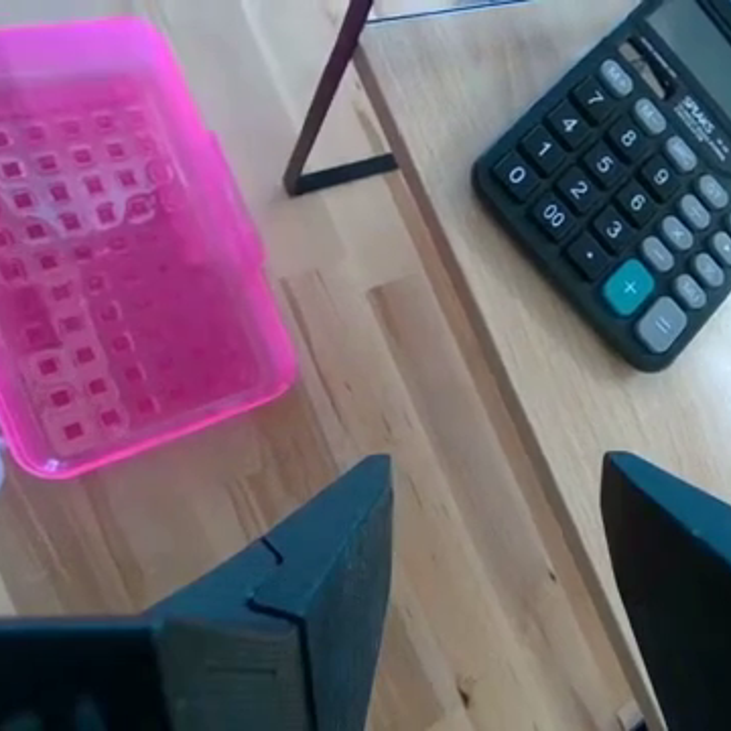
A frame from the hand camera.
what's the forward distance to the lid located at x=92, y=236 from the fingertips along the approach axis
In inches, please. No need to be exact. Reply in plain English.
Looking down the gripper's axis, the fingertips are behind the lid located at x=92, y=236 by 10 inches.
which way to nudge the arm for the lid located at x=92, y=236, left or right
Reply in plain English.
With respect to the fingers, the lid located at x=92, y=236 is located on the left.
